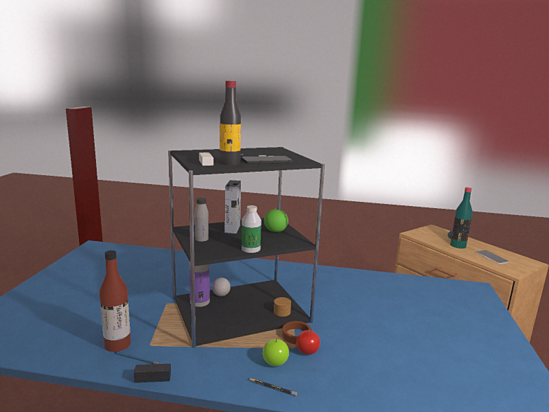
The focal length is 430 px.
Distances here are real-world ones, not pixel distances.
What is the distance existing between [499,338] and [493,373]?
0.20 m

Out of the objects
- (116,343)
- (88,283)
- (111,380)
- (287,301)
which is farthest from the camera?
(88,283)

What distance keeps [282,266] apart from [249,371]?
696 millimetres

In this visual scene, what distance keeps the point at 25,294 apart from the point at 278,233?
3.099 feet

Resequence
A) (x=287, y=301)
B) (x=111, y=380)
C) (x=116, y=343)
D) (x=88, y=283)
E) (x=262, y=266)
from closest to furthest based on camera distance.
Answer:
(x=111, y=380)
(x=116, y=343)
(x=287, y=301)
(x=88, y=283)
(x=262, y=266)

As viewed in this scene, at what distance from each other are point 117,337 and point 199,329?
9.80 inches

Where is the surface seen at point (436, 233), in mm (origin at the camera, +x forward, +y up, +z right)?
(2353, -147, 880)

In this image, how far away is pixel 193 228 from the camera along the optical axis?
1197mm

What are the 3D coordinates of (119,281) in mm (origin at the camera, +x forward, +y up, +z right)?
(1237, -216, -443)

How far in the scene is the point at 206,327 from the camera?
1396mm

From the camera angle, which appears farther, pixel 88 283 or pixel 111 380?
pixel 88 283

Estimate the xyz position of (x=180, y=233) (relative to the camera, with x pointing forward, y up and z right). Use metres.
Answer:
(1.442, -0.092, -0.311)

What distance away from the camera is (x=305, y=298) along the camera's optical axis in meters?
1.62

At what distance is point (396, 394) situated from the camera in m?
1.15

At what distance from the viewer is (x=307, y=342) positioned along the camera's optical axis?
127.0cm

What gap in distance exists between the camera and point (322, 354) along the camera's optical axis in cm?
130.4

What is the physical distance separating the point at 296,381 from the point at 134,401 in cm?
135.2

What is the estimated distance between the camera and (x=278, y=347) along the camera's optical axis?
122.0 centimetres

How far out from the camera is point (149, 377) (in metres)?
1.15

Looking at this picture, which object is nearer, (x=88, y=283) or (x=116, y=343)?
(x=116, y=343)

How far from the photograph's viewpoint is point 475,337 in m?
1.42

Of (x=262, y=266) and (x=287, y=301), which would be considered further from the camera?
(x=262, y=266)

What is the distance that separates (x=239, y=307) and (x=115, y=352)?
1.414 feet
